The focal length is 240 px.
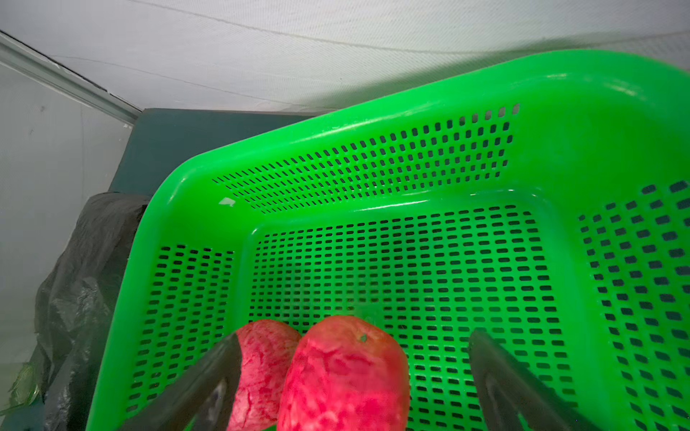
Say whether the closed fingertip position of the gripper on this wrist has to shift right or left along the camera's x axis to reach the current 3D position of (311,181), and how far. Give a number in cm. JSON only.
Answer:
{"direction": "left", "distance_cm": 3.3}

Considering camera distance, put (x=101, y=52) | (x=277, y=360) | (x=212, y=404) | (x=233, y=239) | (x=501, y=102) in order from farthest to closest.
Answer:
(x=101, y=52) > (x=233, y=239) > (x=277, y=360) > (x=501, y=102) > (x=212, y=404)

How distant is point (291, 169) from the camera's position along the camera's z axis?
0.195 m

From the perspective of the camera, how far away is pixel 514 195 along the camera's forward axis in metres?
0.189

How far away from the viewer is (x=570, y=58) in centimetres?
12.1

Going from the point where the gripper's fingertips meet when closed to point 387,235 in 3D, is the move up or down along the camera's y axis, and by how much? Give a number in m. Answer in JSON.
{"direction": "up", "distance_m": 0.031}

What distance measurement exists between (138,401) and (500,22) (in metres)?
0.357

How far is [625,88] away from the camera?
110 mm

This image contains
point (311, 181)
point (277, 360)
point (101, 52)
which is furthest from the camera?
point (101, 52)

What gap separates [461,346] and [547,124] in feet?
0.478

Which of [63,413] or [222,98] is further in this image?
[222,98]

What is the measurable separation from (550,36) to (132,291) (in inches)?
13.67

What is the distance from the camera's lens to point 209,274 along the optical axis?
23.8 centimetres

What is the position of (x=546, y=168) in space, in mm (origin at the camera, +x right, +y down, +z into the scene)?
(135, -28, 166)

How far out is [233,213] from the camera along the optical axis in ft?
0.816

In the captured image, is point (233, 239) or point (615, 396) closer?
point (615, 396)

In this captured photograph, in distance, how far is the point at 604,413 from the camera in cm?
13.9

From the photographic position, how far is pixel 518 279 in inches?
6.78

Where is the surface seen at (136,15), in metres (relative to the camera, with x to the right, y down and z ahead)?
(-0.207, -0.178, 0.234)

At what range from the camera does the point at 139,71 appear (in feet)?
1.102

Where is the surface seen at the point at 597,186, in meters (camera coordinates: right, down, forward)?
(0.148, -0.014, 0.144)

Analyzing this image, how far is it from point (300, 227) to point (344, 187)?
0.244 feet

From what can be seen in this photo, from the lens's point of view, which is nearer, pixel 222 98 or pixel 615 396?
pixel 615 396

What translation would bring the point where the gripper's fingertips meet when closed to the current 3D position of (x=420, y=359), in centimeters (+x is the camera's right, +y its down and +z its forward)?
(5.4, 5.4, 9.0)

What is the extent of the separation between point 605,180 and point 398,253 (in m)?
0.135

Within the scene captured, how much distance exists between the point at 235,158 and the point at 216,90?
193mm

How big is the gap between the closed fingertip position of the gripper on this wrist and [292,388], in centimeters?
5.9
